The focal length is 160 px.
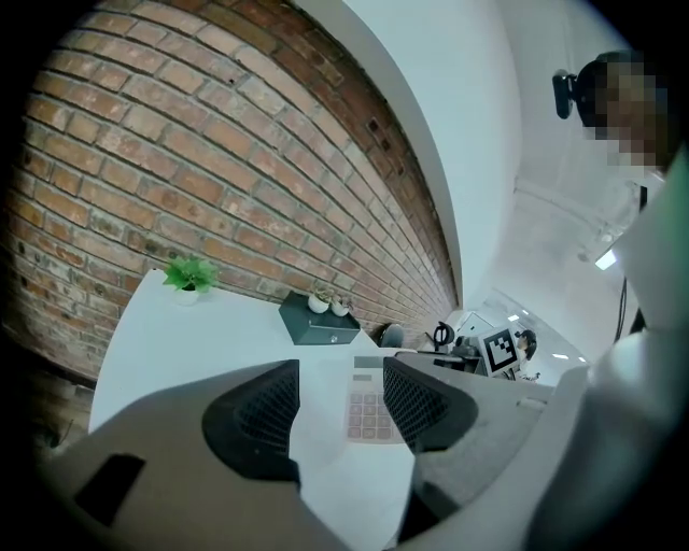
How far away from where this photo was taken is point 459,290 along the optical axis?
1.702 metres

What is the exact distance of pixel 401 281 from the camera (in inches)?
37.40

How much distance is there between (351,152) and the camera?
41.1cm

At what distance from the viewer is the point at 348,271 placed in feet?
2.139

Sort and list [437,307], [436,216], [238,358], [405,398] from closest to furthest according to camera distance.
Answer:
[405,398] < [238,358] < [436,216] < [437,307]

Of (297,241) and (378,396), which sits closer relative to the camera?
(378,396)

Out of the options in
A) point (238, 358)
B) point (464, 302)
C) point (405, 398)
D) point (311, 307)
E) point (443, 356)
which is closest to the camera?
point (405, 398)

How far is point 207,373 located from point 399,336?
129.5 centimetres

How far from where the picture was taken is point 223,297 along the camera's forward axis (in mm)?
373

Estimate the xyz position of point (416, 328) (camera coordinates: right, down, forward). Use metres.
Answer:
(0.811, 0.603, 1.730)

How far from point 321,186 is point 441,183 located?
0.453m

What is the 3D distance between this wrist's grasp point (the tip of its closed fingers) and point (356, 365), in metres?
0.184

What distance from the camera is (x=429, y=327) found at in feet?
7.013

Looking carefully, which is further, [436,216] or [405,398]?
[436,216]

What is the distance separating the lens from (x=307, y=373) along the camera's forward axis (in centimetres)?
34.1

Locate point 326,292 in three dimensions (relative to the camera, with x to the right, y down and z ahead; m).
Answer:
(-0.053, 0.046, 0.463)

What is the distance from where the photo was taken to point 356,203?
514mm

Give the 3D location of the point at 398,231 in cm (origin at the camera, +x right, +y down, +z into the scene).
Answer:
(24.5, -20.2, 70.8)

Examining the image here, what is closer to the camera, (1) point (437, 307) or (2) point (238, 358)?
(2) point (238, 358)

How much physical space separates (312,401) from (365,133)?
27.83 inches

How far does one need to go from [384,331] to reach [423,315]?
0.854 metres

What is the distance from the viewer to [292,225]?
0.434m

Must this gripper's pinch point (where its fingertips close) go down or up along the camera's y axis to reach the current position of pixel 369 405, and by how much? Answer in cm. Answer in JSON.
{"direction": "down", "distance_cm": 14.9}

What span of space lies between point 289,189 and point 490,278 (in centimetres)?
379.0

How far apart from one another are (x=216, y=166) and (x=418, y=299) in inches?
56.52

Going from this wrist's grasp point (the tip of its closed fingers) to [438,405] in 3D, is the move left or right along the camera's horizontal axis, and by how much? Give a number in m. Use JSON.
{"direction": "right", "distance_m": 0.030}

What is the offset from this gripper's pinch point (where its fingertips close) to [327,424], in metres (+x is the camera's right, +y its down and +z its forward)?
(-0.041, 0.230, 0.136)
